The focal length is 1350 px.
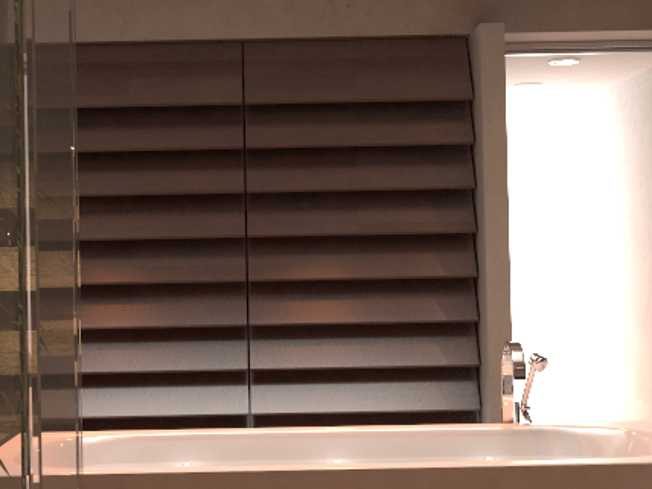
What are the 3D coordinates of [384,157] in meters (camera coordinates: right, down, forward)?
(0.25, -0.37, 5.85)

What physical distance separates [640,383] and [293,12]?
7.47 feet

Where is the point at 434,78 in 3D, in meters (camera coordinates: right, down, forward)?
(0.47, -0.71, 5.84)

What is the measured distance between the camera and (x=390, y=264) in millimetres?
5798

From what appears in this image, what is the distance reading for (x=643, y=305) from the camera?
20.3ft

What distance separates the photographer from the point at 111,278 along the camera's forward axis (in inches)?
225

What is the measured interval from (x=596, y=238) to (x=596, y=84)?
70 cm

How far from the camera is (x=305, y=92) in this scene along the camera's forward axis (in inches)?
228

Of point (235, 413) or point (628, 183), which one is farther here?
point (628, 183)

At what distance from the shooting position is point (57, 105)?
164 cm

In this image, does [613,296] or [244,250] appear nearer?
[244,250]

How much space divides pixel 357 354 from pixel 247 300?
1.77 ft

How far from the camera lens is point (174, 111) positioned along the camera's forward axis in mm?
5826

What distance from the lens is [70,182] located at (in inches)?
68.8

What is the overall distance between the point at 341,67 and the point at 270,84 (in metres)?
0.32

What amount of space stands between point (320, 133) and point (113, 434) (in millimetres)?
2087

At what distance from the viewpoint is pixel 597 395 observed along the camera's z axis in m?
6.17

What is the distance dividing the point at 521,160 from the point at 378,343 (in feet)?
3.61

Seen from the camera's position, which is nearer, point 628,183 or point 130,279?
point 130,279

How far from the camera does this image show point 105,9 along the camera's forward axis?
19.0ft

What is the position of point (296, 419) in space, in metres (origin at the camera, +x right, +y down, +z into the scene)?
(-0.13, 0.75, 5.82)
